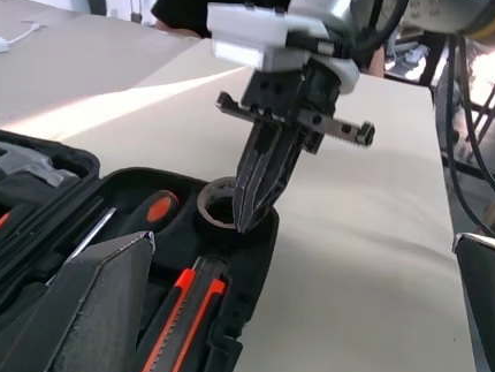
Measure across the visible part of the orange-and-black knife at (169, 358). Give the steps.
Actual span ≈ 2.6 cm
Edges: (150, 351), (200, 371)
Span in the image = √((200 − 150)² + (371 − 351)²) = 54 px
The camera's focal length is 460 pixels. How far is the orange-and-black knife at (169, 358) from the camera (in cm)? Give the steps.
Depth = focal length × actual span / span in the image = 460 × 2.6 / 54 = 22.1 cm
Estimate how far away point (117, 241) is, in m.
0.093
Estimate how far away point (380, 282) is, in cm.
31.2
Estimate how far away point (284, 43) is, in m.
0.212
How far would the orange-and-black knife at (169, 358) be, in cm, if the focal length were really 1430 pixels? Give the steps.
Depth = focal length × actual span / span in the image = 1430 × 2.6 / 54 = 68.9 cm
